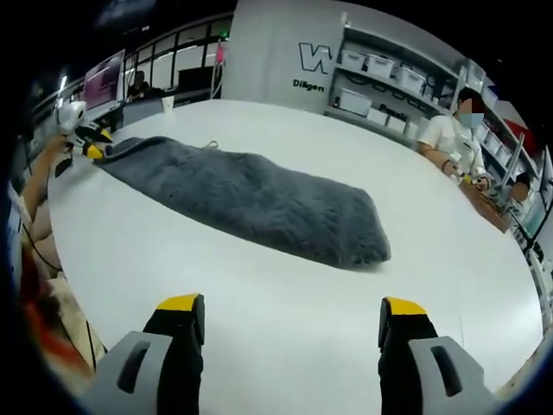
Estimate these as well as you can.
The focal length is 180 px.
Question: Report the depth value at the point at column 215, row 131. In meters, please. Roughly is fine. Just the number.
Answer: 0.48

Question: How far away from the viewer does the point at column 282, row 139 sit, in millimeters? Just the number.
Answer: 483

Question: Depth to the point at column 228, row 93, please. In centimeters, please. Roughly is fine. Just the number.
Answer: 232

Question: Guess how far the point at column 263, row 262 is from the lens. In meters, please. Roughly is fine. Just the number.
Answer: 0.18

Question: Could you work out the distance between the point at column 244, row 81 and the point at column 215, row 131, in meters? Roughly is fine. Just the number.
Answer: 2.49

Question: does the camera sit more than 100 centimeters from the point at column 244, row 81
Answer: yes

